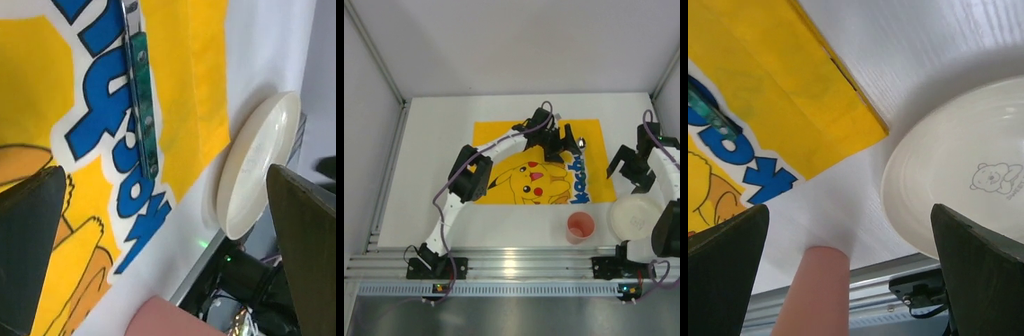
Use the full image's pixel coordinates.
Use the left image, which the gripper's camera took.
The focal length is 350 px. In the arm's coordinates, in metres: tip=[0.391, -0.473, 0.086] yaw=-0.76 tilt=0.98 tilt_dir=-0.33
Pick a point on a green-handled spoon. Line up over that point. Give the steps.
Green-handled spoon: at (139, 84)
Going straight down, the gripper lands at: (71, 132)
Error right in the picture ≈ 0.048 m
Error up in the picture ≈ 0.014 m
Picture right, in the arm's axes = (cos(yaw), sin(yaw)) = (cos(-0.76), sin(-0.76)) = (0.725, -0.689)
Picture up, in the arm's axes = (-sin(yaw), cos(yaw)) = (0.689, 0.725)
Move = error right * picture right + error up * picture up = 0.048 * (0.725, -0.689) + 0.014 * (0.689, 0.725) = (0.044, -0.023) m
Target = tip + move = (0.391, -0.473) + (0.044, -0.023) = (0.435, -0.496) m
Length of the move = sqrt(0.044^2 + (-0.023)^2) = 0.050 m
Lined up before the move (within 0.02 m)? 0.050 >= 0.02, so no
